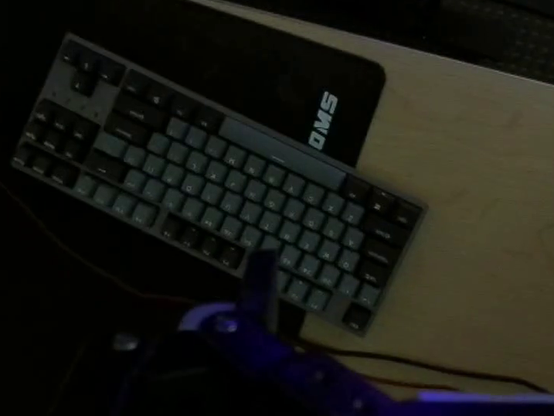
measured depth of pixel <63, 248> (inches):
22.0
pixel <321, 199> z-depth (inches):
19.9
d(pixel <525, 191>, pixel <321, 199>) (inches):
7.2
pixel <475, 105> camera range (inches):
19.4
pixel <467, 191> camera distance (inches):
19.6
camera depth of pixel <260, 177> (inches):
20.1
